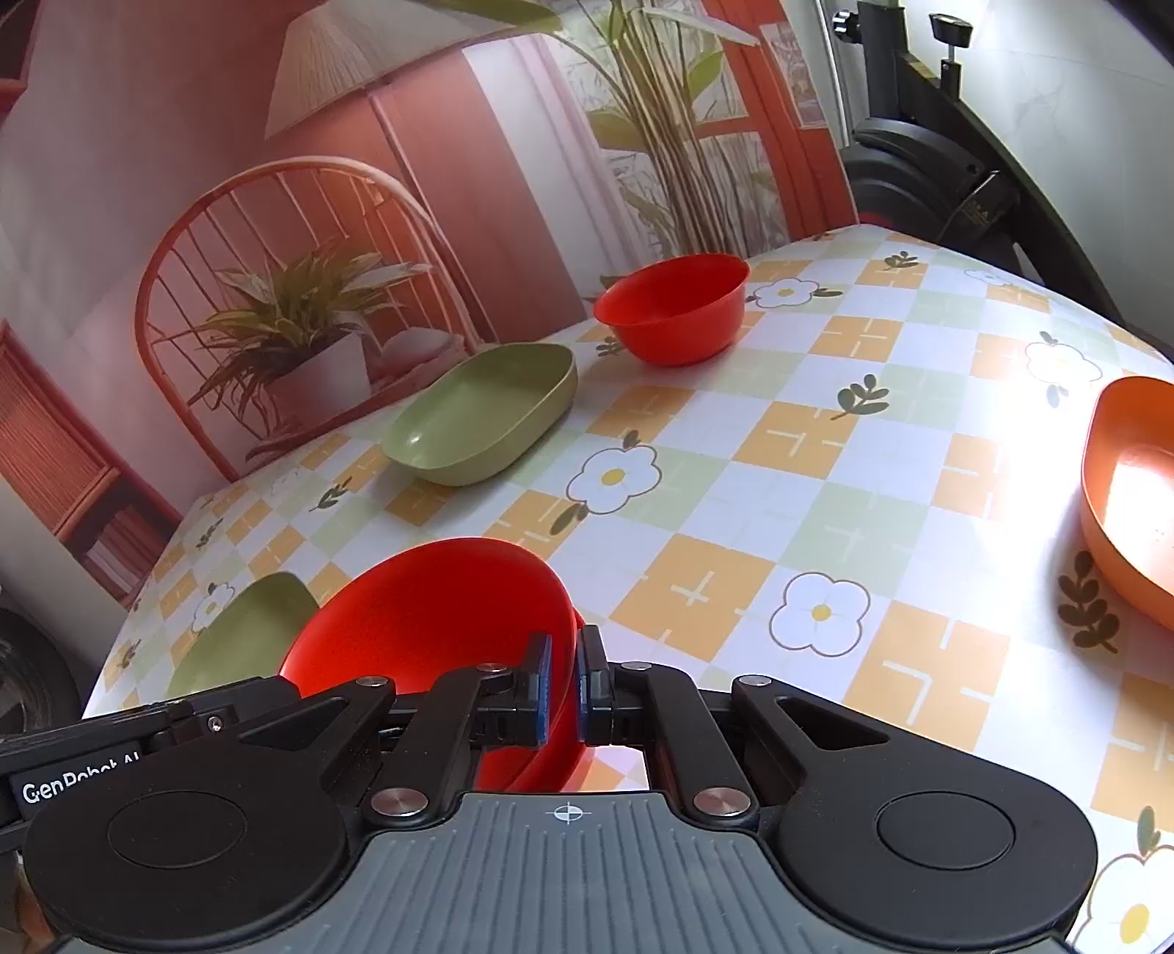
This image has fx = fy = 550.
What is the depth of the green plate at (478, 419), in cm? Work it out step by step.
Real size ≈ 14.6 cm
Edge pixels: (413, 470), (567, 347)
Size in the image = √((567 − 413)² + (470 − 347)²) = 197 px
Depth = focal length × real size ÷ size in the image = 550 × 14.6 ÷ 197 = 40.8 cm
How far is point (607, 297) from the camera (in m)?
0.391
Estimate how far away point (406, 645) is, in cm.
18.6
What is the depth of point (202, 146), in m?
0.392
